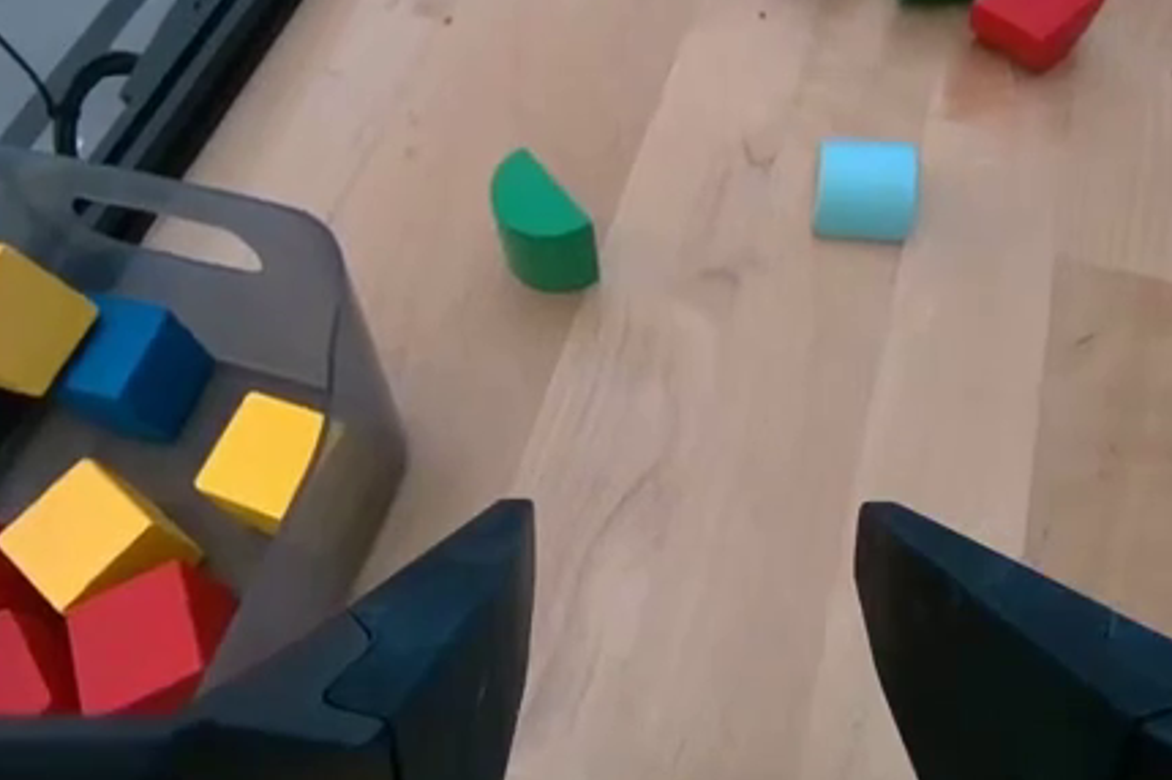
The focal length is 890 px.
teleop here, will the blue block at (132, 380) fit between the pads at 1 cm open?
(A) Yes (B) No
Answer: (B)
